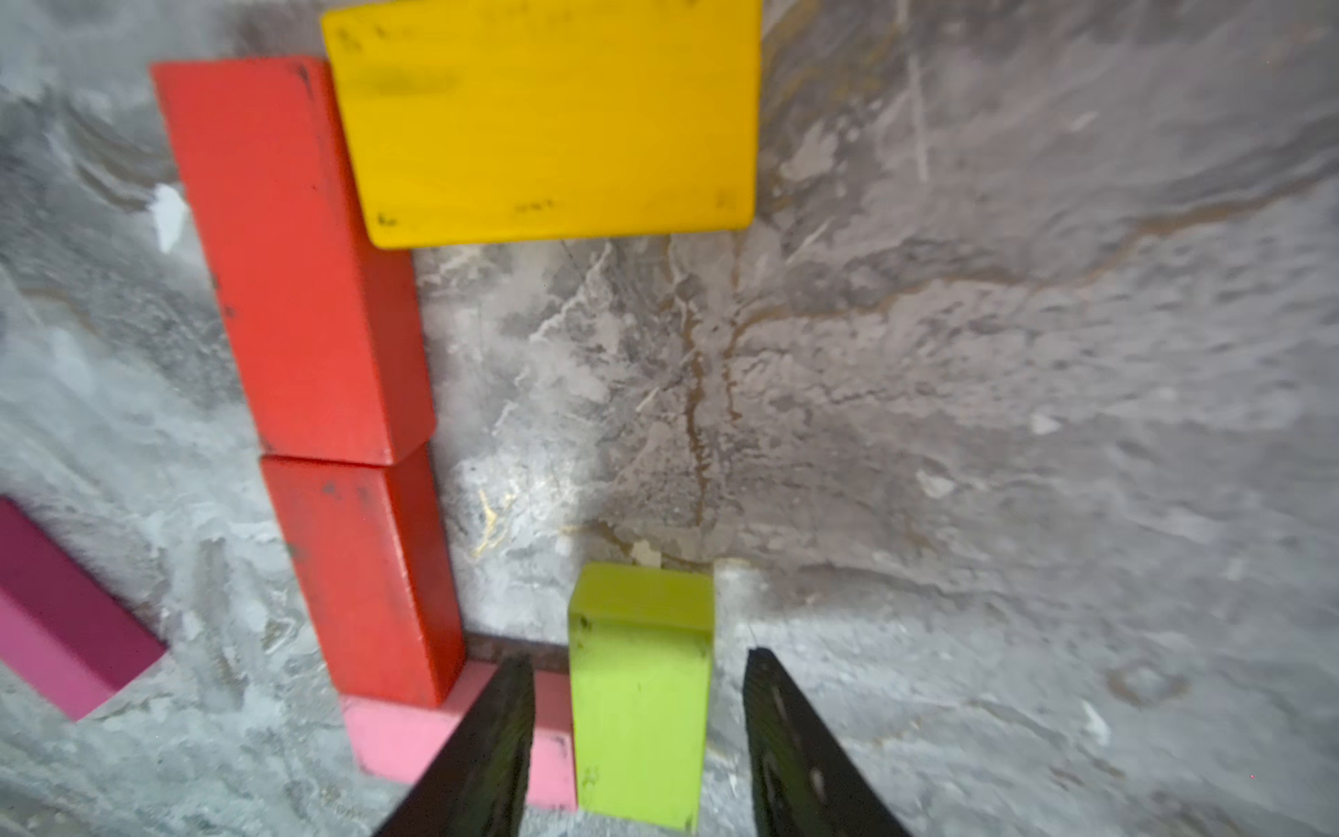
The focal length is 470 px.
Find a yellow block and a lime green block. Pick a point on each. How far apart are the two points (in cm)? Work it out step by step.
Yellow block: at (537, 117), depth ~ 6.4 cm
Lime green block: at (639, 614), depth ~ 9.3 cm
Offset across the image ~ 7.6 cm
Depth offset = 9.3 - 6.4 = 2.9 cm
Distance = sqrt(offset across the image**2 + depth offset**2) = sqrt(7.6**2 + 2.9**2) = 8.1 cm
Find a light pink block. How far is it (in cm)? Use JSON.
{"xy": [397, 736], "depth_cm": 11.6}
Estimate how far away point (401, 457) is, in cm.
8.9
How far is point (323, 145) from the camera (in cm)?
6.8
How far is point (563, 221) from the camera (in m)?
0.068
